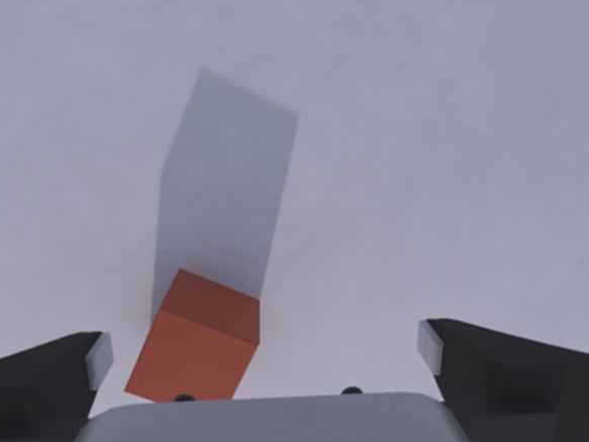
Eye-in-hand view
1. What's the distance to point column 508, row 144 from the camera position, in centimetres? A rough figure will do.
24
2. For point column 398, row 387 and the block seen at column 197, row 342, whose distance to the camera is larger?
point column 398, row 387
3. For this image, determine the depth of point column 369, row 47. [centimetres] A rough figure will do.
22
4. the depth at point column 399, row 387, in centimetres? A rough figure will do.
28
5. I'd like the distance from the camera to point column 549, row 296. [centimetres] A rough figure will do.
27
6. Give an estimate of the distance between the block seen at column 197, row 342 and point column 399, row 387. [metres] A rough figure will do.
0.15
